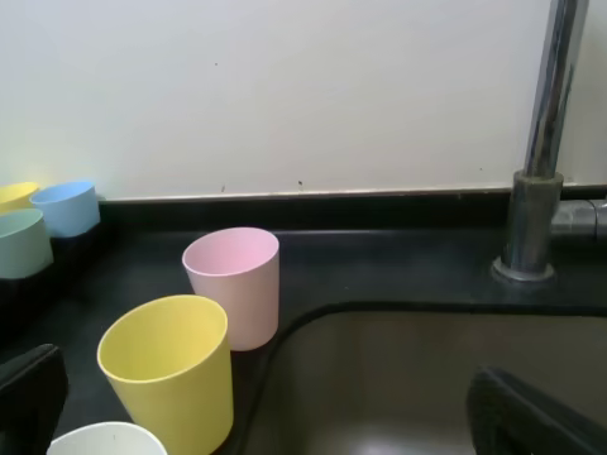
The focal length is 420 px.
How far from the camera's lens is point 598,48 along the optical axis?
42.8cm

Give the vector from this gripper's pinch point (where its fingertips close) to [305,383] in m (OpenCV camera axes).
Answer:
(0.009, 0.081, 0.212)

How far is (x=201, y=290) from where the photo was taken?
307mm

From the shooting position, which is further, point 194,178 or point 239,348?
point 194,178

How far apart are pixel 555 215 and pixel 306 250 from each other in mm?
234

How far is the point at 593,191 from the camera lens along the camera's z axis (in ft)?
1.530

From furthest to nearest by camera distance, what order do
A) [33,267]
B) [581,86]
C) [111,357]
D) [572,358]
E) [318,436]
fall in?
[581,86]
[33,267]
[572,358]
[318,436]
[111,357]

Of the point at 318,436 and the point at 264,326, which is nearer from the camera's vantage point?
the point at 318,436

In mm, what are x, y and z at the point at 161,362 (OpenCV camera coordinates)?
(-96, 91, 271)

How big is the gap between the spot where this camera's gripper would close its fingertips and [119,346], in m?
0.183

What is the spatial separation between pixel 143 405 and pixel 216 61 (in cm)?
37.7

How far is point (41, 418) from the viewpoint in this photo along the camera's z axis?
8.2 centimetres

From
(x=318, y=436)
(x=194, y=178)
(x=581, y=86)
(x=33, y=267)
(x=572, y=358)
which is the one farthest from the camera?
(x=194, y=178)

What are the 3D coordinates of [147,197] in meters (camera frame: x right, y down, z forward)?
(-0.211, -0.040, 0.544)

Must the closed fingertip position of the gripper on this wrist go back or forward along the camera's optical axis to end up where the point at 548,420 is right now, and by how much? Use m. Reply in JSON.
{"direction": "back", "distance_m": 0.021}

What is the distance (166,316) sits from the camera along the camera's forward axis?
0.269 meters

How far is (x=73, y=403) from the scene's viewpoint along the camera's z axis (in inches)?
11.54

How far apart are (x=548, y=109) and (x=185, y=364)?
341mm

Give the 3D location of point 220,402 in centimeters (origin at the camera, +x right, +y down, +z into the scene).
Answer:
(-4.9, 10.4, 24.1)

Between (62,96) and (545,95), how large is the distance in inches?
20.54

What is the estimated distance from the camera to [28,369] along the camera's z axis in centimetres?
8.0

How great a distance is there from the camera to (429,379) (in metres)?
0.306

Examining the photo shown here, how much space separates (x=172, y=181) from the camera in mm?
532

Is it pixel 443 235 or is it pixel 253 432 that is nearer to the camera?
pixel 253 432

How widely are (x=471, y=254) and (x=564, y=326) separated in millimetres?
110

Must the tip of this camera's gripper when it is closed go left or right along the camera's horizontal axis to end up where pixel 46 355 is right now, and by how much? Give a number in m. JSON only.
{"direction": "left", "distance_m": 0.049}

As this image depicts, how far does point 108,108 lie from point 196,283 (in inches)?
12.46
